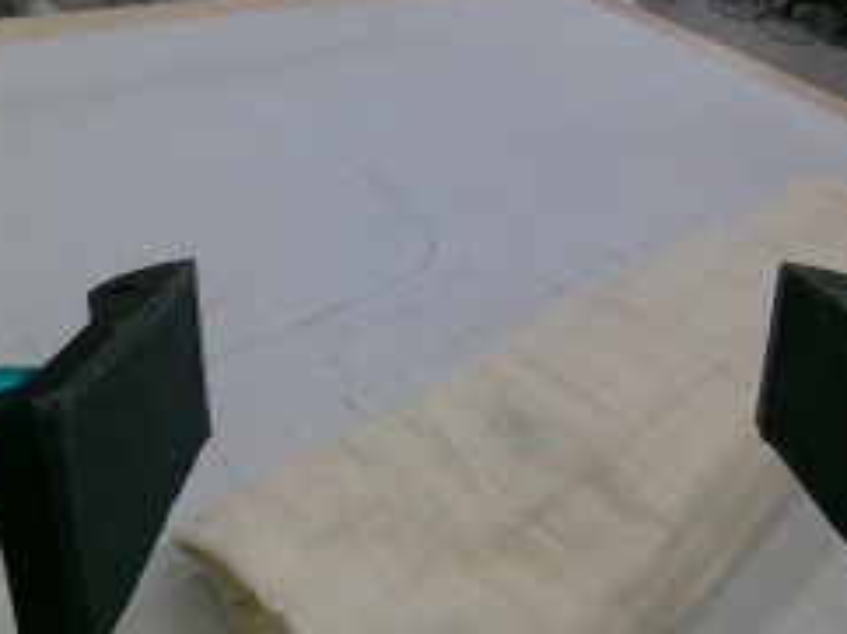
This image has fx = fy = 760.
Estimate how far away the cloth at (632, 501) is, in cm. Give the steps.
Actual span ≈ 8.0 cm
Endpoints: (534, 326), (692, 607)
Apparent span = √((692 − 534)² + (607 − 326)²) = 322 px
Depth = focal length × actual span ÷ apparent span = 760 × 8.0 ÷ 322 = 18.9 cm
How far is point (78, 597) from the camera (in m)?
0.067
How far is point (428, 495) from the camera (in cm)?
16.8
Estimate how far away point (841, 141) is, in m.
0.439
